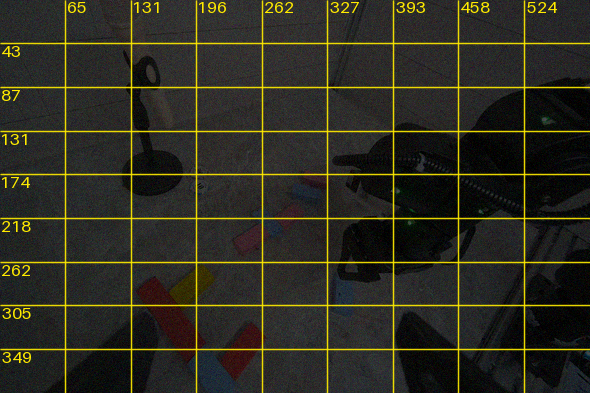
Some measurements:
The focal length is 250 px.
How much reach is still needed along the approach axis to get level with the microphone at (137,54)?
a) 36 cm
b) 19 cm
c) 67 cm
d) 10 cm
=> a)
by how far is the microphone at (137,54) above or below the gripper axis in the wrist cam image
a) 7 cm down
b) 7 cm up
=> b)
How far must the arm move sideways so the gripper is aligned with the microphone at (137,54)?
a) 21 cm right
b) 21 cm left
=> b)
